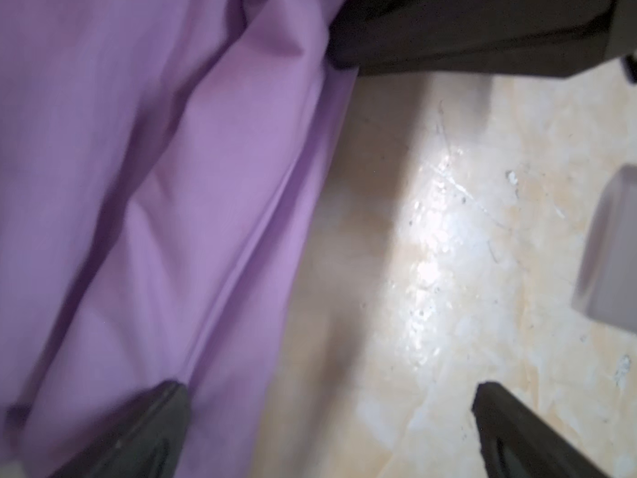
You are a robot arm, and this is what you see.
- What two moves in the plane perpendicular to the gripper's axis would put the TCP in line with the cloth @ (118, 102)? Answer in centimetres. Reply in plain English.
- The in-plane displacement from the gripper axis to the cloth @ (118, 102) amounts to 6.4 cm left and 7.8 cm up.
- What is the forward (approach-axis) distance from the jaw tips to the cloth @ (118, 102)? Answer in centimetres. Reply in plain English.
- Only counting the approach direction, the cloth @ (118, 102) is forward of the fingertip plane by 3.8 cm.
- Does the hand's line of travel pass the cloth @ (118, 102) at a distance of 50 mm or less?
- nope
